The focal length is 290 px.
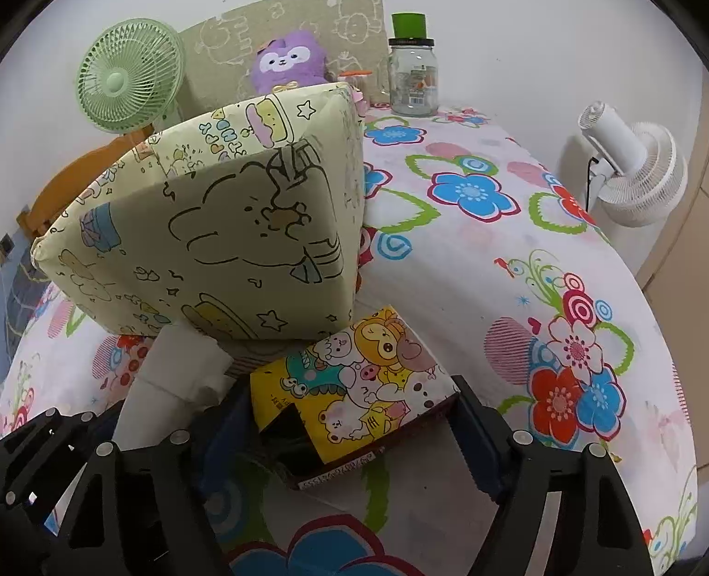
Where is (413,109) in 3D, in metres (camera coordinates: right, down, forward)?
(0.094, -0.289, 0.388)

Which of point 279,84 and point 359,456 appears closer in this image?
point 359,456

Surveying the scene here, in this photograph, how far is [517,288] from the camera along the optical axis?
15.2cm

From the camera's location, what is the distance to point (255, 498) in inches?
3.64

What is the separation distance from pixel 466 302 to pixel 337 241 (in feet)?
0.291

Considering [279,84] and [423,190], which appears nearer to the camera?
[423,190]

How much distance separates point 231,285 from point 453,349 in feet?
0.348

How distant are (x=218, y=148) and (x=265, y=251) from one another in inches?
6.62

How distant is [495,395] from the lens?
0.113 metres

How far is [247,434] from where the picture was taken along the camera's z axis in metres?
0.094

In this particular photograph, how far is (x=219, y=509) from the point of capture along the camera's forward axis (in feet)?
0.289

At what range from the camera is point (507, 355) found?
0.125 m

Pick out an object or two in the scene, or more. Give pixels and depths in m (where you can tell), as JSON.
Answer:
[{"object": "white fan", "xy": [631, 159]}, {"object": "colourful animal-print pack", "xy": [354, 390], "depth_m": 0.100}, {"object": "purple plush toy", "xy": [289, 62], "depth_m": 0.360}, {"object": "floral tablecloth", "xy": [493, 275], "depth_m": 0.160}, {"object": "glass jar", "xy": [412, 76]}, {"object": "green fan", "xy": [130, 76]}]

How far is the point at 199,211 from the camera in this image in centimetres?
7.9

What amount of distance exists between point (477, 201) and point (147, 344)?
273 mm

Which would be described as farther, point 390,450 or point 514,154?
point 514,154

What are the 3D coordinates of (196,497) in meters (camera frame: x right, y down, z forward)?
(-0.040, 0.052, 0.049)

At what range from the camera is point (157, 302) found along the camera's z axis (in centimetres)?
11.8
